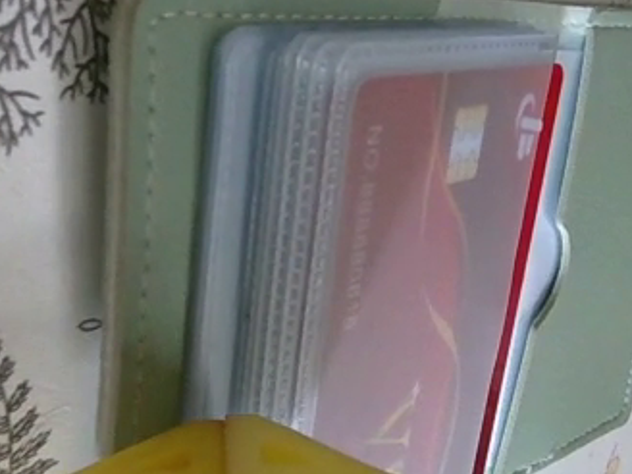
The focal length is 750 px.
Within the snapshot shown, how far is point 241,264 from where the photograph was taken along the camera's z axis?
3.49 inches

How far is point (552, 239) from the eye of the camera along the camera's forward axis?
0.504 feet

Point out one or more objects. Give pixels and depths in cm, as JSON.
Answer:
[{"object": "credit cards", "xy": [419, 259], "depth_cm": 10.2}, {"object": "card holder", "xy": [158, 201], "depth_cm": 8.1}]

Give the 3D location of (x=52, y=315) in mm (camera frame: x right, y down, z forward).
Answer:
(-30, 9, 83)

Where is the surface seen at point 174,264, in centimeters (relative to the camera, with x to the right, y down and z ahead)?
(-1.6, 0.3, 8.4)

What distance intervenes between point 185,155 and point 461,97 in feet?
0.124

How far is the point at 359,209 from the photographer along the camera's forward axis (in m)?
0.091

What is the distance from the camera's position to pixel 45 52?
7.2 centimetres

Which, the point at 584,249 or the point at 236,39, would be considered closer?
the point at 236,39

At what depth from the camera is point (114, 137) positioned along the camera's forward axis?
7.8cm

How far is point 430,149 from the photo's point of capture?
3.80 inches

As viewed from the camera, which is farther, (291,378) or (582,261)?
(582,261)

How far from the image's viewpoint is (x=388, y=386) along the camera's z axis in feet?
0.353

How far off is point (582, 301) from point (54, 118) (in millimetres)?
131

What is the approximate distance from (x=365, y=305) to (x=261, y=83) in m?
0.032

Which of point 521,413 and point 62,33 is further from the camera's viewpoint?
point 521,413

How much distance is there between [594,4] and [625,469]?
183 millimetres

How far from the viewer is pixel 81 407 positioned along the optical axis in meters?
0.091
